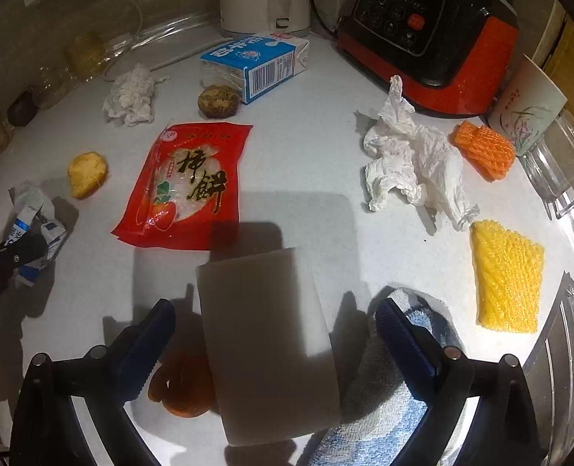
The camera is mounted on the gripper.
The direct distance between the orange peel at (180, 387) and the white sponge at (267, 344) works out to 4.9 cm.
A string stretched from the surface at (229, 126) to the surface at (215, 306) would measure 14.4 cm.
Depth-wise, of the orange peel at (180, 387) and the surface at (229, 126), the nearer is the orange peel at (180, 387).
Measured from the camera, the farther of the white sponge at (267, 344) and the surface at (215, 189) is the surface at (215, 189).
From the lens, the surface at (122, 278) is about 13.4 cm away.
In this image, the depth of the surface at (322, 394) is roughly 9.8 cm.
